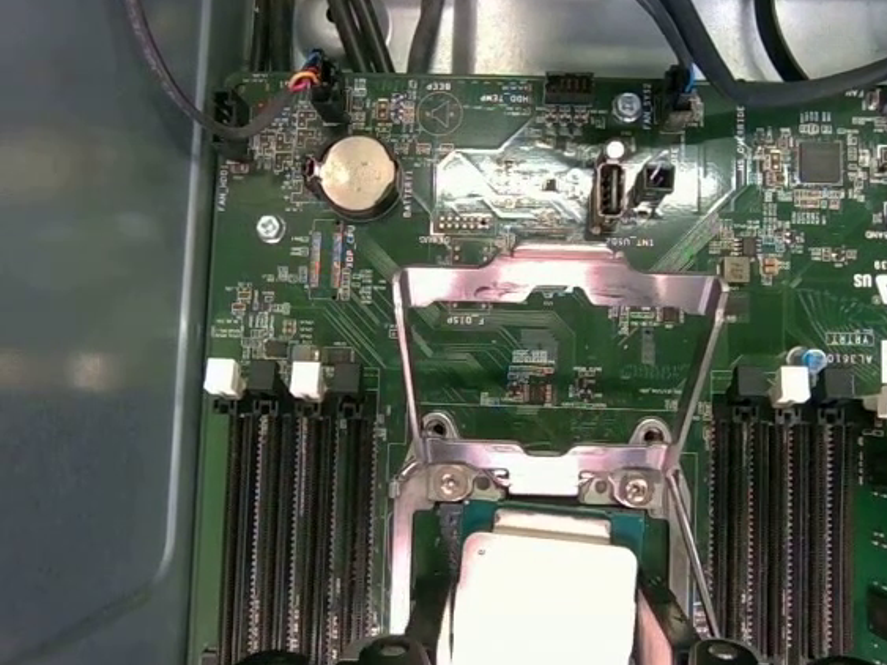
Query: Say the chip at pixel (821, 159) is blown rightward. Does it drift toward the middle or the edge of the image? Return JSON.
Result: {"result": "the edge"}
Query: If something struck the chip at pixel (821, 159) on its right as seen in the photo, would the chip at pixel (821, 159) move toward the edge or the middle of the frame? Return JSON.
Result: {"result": "the middle"}
